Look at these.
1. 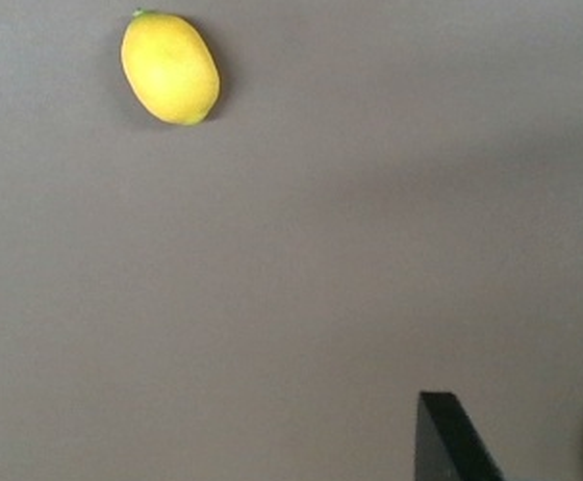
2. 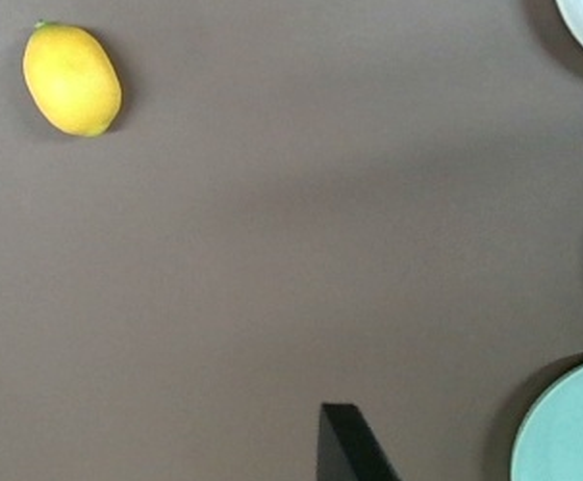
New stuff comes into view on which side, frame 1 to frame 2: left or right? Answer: Right
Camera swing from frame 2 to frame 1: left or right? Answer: Left
